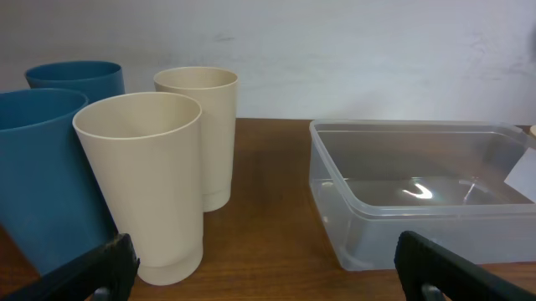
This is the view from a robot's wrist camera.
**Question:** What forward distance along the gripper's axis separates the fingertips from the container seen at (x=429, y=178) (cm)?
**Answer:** Around 31.2 cm

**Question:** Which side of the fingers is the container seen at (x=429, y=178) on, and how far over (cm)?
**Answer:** 26.7 cm to the right

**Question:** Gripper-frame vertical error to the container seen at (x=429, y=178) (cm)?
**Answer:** 16.6 cm down

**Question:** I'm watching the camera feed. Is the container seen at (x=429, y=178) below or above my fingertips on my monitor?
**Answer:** Above

